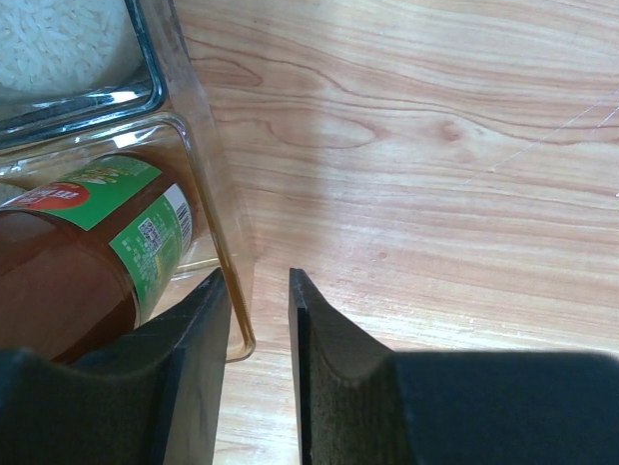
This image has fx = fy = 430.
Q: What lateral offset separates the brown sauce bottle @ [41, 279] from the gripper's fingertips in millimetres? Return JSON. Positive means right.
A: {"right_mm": -48}
